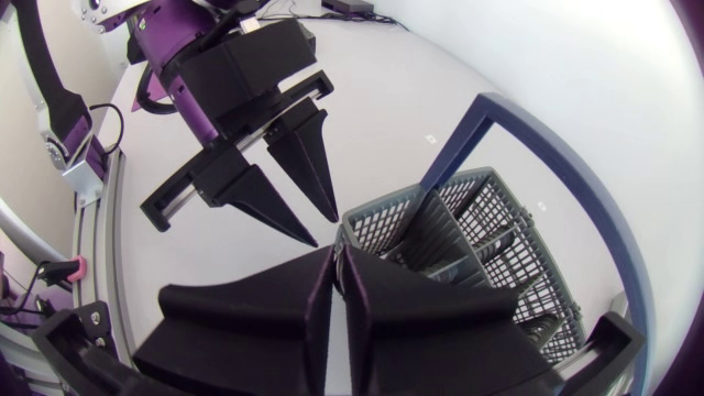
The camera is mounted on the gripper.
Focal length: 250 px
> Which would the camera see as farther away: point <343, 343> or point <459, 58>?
point <459, 58>
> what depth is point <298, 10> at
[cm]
85.1
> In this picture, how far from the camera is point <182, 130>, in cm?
37.0
